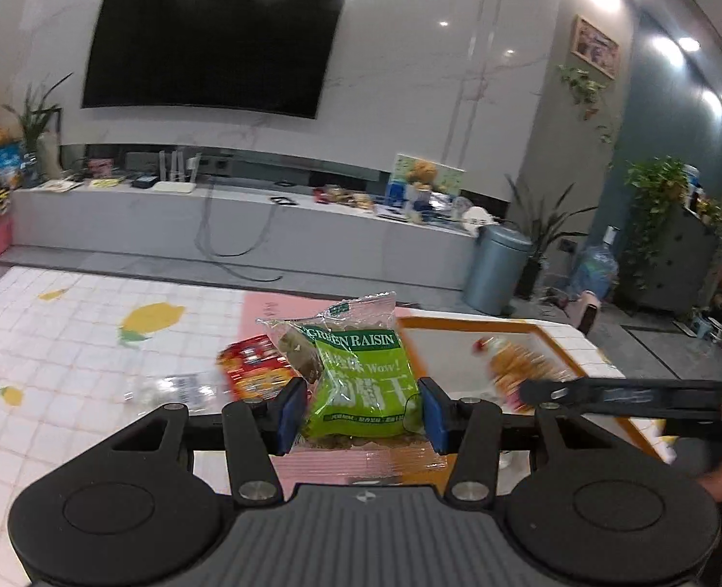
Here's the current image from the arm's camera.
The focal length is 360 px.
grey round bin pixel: [497, 269]
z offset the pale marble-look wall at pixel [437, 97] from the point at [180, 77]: 0.4m
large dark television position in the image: [209, 48]
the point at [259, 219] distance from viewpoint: 1.5m
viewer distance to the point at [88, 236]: 1.3m
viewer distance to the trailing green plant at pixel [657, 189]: 1.9m
